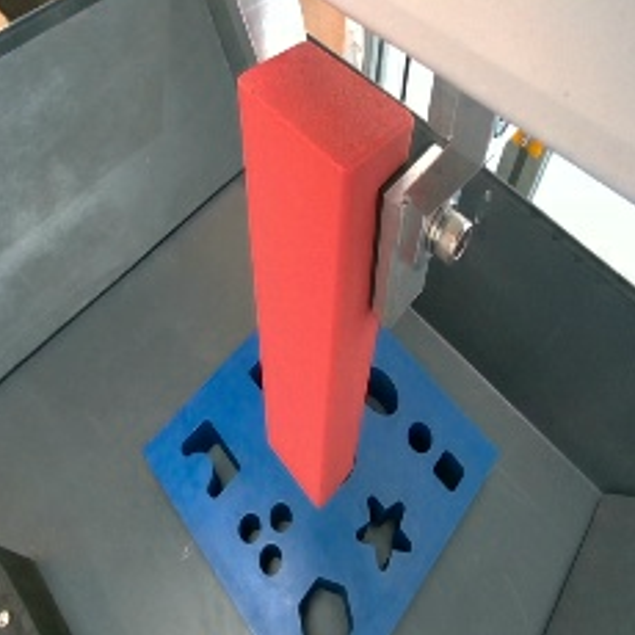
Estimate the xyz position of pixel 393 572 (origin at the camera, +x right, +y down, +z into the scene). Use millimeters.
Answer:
(62, 155, 344)

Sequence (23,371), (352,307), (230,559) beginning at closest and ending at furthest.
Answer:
(352,307) → (230,559) → (23,371)

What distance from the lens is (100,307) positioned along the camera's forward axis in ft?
1.657

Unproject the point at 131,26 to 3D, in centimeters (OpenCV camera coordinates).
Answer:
(-22.3, -26.2, 51.9)

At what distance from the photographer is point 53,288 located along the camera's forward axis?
19.00 inches

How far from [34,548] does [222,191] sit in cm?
36.7

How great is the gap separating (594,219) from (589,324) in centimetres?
17.2

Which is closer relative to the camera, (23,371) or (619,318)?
(619,318)

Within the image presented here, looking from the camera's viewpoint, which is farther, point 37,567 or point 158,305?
point 158,305

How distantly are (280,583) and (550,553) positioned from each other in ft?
0.840

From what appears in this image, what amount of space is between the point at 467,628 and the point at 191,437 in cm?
27.8

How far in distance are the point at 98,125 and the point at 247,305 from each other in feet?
0.763

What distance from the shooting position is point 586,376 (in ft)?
1.290

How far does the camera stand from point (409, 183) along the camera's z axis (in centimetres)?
11.1

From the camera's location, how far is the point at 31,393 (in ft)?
1.510

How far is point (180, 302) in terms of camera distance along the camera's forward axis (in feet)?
1.672

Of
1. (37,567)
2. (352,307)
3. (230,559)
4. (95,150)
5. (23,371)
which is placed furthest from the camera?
(95,150)

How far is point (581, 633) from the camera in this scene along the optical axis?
349 millimetres

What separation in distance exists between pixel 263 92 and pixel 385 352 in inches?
13.02

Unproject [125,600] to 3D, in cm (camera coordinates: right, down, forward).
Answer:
(-17.1, 19.0, 38.0)

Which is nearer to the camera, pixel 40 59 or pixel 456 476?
pixel 456 476

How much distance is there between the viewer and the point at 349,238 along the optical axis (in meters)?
0.115

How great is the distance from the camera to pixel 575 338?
389mm
